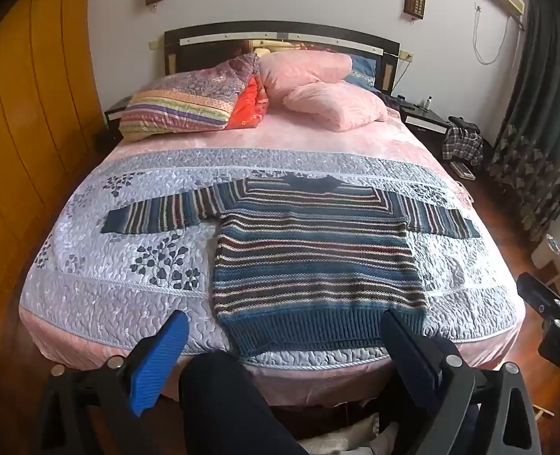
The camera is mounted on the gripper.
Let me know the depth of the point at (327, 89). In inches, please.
40.7 in
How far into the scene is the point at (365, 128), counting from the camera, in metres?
1.148 m
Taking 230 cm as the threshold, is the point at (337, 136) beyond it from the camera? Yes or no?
no
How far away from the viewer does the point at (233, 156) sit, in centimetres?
85.3 cm
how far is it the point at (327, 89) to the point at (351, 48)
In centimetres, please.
90.8 cm
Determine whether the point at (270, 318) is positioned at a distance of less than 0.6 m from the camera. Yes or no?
yes
